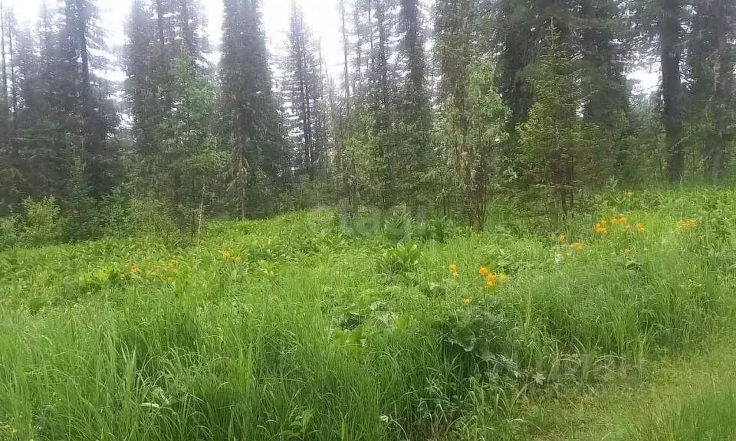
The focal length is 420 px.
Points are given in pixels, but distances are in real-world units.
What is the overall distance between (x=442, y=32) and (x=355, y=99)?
4.52 meters

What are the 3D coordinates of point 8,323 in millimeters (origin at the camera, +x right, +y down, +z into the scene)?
(-2799, 803, 3299)

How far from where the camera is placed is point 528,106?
45.4 ft

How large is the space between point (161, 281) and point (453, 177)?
6.29 meters

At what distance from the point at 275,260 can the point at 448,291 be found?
397 cm

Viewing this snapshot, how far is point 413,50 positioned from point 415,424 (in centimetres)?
1745

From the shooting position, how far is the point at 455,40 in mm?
9141

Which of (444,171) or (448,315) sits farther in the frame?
(444,171)

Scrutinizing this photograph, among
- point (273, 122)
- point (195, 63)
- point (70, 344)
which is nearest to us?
point (70, 344)

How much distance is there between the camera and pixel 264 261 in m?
6.44

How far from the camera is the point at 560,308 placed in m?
3.62

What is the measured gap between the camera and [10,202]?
1878 centimetres

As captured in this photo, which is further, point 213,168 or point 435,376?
point 213,168

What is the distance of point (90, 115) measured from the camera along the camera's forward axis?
23328 millimetres

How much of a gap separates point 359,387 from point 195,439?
2.97 feet

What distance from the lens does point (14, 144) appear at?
20781 mm

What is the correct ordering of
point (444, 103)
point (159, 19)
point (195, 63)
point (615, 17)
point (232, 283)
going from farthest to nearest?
point (159, 19) > point (195, 63) > point (615, 17) > point (444, 103) > point (232, 283)

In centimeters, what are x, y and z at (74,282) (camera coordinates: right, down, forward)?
(-385, 81, 555)

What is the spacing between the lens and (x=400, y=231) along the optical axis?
27.3 feet

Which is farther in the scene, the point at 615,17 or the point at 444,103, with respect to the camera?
the point at 615,17

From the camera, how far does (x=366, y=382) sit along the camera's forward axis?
2.52 metres

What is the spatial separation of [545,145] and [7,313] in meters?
7.84

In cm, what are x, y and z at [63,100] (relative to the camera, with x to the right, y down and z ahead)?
(-1654, -651, 2298)
